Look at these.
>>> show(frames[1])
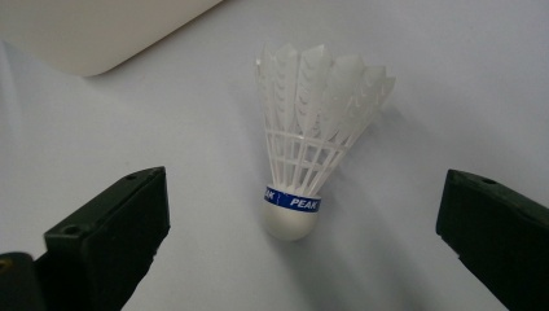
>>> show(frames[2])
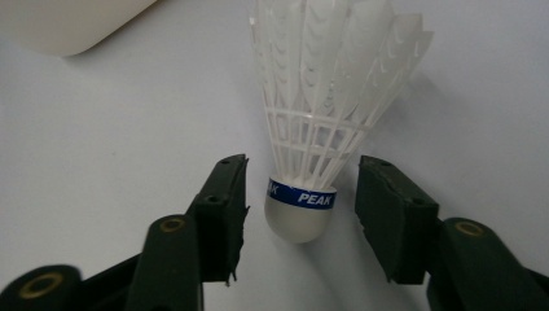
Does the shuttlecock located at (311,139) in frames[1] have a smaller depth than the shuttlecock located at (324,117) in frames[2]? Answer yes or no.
No.
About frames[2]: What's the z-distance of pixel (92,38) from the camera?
15.8 centimetres.
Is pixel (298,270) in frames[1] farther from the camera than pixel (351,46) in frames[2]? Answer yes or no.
Yes.
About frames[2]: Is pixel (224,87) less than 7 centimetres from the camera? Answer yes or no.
No.
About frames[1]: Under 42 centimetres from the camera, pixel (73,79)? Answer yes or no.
Yes.
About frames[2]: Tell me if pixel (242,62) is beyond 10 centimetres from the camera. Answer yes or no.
Yes.
